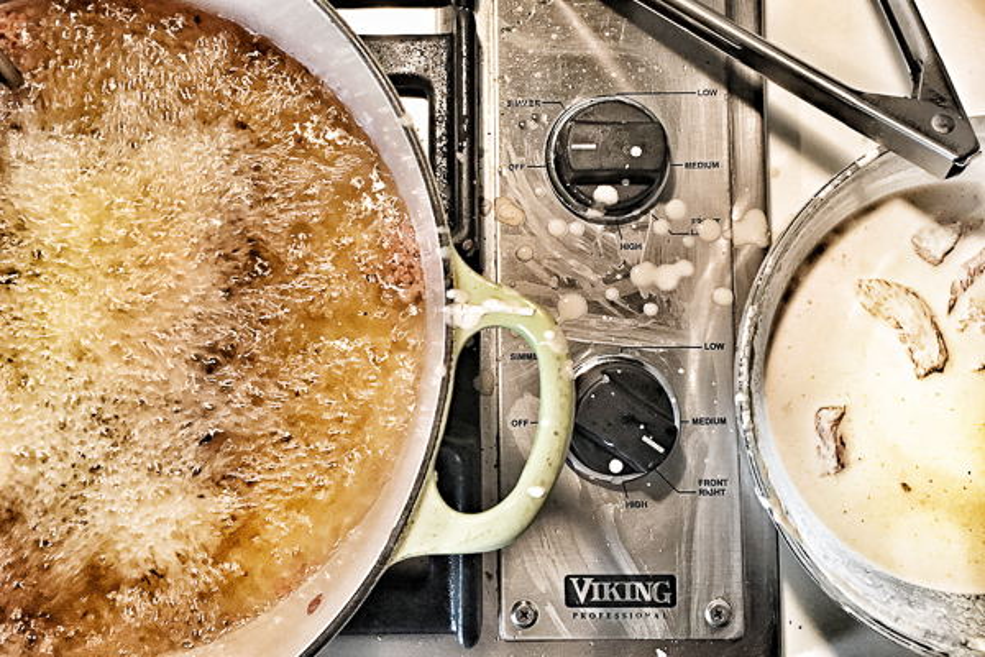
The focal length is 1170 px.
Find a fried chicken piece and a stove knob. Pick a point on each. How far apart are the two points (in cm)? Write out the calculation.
Fried chicken piece: pixel (907, 322), depth ≈ 52.8 cm
Stove knob: pixel (608, 160), depth ≈ 52.7 cm
Gap across the image ≈ 15.4 cm
Depth gap = 52.8 - 52.7 = 0.1 cm
Straight-line distance = sqrt(gap across the image^2 + depth gap^2) = sqrt(15.4^2 + 0.1^2) = 15.4 cm
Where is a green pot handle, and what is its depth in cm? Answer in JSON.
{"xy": [549, 436], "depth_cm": 47.6}
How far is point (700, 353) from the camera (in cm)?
53.9
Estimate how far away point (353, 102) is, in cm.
50.9
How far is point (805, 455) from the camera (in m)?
0.525
